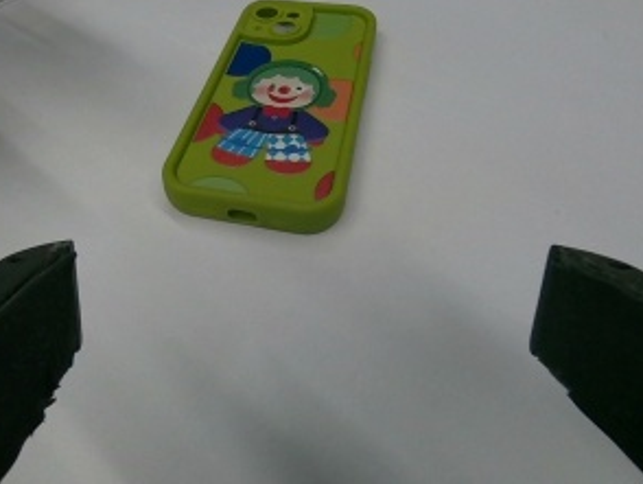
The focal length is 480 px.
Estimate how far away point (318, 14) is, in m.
0.27
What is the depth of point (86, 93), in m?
0.26
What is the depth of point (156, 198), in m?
0.20
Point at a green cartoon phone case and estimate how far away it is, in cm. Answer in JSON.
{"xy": [256, 171], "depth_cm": 19.5}
